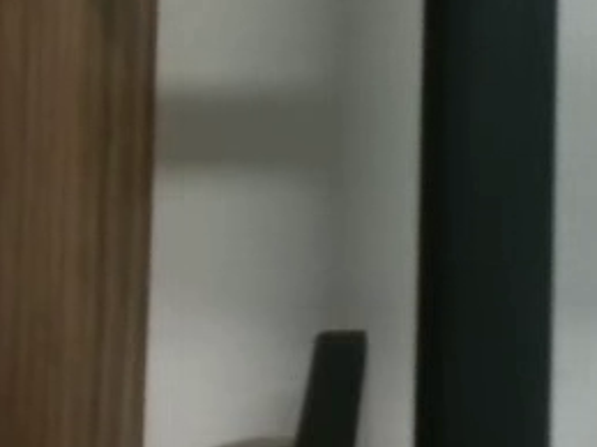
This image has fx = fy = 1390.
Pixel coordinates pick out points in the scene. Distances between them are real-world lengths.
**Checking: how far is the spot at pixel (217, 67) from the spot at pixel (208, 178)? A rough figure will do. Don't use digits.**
Eighteen millimetres.

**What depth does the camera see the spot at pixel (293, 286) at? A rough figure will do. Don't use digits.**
Two hundred thirty-three millimetres.

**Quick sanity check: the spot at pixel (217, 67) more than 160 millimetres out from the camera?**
Yes.

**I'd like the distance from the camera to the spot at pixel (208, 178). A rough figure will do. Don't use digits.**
Two hundred thirty-four millimetres.

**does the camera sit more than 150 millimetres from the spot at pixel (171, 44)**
Yes.

